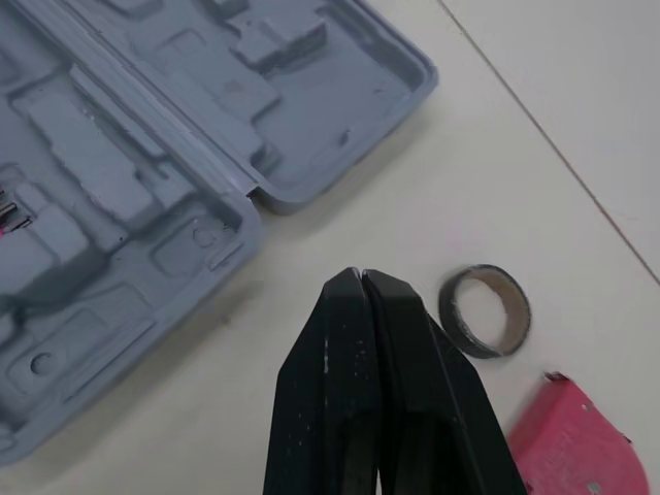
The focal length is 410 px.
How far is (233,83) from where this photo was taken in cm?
19.0

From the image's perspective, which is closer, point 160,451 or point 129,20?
point 160,451

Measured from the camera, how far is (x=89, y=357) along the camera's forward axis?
141 mm

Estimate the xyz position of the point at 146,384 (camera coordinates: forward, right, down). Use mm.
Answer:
(150, -69, 50)

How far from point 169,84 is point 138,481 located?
0.160 metres

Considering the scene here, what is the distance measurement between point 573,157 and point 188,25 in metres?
0.244

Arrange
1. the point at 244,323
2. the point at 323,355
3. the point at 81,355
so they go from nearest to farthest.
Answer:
the point at 323,355 → the point at 81,355 → the point at 244,323

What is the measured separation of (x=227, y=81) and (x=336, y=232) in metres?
0.088

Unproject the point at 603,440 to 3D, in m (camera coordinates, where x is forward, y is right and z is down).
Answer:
(0.182, 0.126, 0.087)

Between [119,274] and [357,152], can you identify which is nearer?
[119,274]

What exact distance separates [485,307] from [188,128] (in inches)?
6.42

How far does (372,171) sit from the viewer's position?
0.209 meters

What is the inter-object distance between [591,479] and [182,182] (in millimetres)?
218

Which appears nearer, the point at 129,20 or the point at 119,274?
the point at 119,274

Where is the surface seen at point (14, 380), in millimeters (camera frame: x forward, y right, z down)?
(132, -105, 43)

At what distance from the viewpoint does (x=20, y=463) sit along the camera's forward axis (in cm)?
13.3

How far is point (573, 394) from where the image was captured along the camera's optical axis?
0.185 meters

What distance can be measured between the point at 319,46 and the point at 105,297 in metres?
0.164

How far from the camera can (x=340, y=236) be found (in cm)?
19.2

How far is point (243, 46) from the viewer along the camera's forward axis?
0.655ft

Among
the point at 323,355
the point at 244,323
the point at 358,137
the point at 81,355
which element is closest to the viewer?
the point at 323,355

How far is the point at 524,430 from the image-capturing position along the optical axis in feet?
0.592

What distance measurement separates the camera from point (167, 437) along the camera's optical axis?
14.7 centimetres
